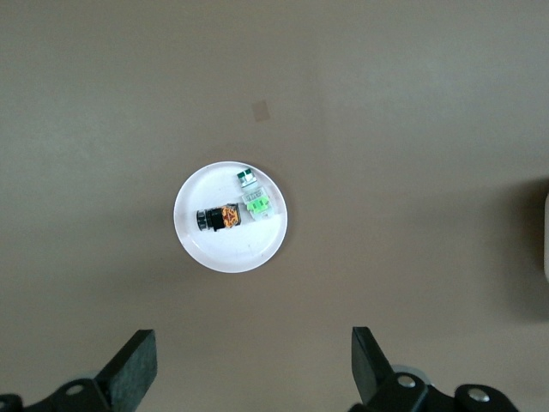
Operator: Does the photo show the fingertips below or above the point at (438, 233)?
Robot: The fingertips appear below the point at (438, 233) in the photo.
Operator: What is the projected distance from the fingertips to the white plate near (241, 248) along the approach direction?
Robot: Around 40.1 centimeters to go.
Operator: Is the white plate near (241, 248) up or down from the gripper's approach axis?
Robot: Move down.
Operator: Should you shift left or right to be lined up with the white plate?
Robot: Left, as far as I can tell.
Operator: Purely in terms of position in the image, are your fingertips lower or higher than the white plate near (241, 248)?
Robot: The fingertips are lower in the image.
